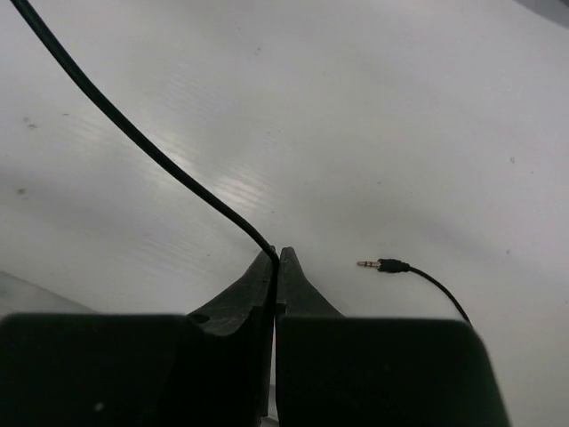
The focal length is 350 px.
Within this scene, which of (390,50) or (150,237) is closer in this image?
(150,237)

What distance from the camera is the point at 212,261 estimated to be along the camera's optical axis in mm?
208

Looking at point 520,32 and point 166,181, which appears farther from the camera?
point 520,32

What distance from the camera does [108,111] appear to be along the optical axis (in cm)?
20.6

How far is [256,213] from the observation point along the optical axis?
8.39 inches

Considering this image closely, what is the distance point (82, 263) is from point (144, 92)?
0.355 feet

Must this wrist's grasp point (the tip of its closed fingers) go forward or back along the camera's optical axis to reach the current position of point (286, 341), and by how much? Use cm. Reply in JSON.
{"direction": "back", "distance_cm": 11.7}

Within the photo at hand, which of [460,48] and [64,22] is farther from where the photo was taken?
[460,48]

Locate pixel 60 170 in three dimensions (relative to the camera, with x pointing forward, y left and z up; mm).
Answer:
(202, 136, 24)

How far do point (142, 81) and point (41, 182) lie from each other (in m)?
0.084

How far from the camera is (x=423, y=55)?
23.3 centimetres

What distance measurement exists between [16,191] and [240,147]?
0.131 metres

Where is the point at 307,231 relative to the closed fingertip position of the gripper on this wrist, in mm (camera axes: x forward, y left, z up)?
(67, -15, 6)

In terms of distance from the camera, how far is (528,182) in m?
0.235

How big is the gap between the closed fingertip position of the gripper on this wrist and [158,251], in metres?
0.092

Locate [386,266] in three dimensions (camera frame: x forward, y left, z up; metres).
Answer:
(0.219, -0.059, -0.035)

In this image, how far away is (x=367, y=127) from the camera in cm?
22.5

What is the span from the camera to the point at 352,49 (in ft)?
0.746

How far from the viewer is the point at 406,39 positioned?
0.232m

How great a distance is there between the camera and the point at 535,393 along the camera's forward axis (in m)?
0.225

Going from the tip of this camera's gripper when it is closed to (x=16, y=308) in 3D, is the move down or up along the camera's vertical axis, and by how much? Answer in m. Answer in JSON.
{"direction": "down", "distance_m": 0.036}

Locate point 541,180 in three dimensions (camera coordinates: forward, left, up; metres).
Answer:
(0.236, -0.171, 0.021)

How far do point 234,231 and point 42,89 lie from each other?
141mm

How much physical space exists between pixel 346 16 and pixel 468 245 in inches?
6.71

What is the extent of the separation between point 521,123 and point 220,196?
20.9 centimetres
